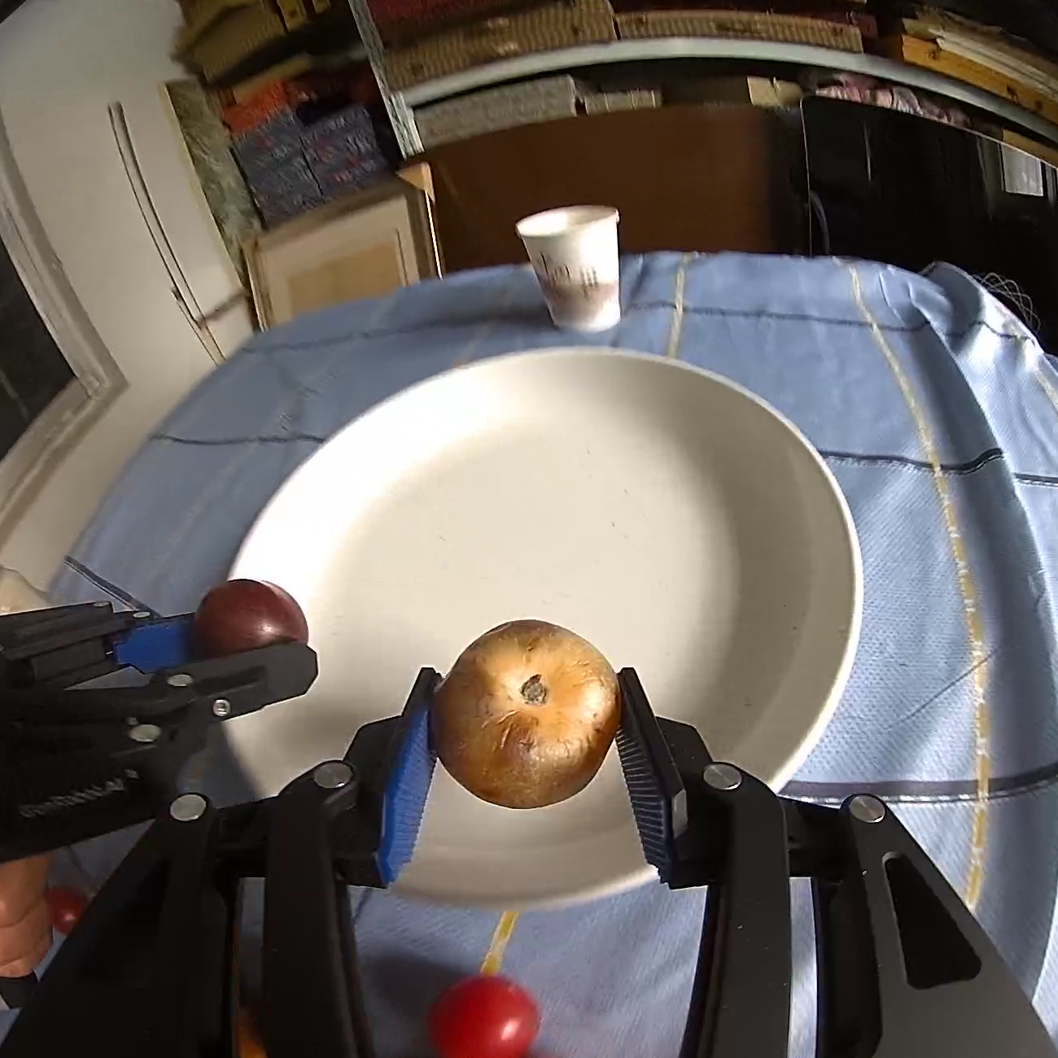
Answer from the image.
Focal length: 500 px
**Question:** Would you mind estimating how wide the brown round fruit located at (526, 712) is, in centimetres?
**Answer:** About 3.9 centimetres across.

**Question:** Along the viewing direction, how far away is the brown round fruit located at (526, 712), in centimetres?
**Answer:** Depth: 9.9 centimetres.

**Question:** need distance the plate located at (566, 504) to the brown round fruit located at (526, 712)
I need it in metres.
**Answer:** My estimate is 0.139 metres.

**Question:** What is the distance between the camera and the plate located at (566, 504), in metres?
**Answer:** 0.226 metres from the camera.

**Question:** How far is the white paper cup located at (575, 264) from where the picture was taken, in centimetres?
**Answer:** About 30.1 centimetres.

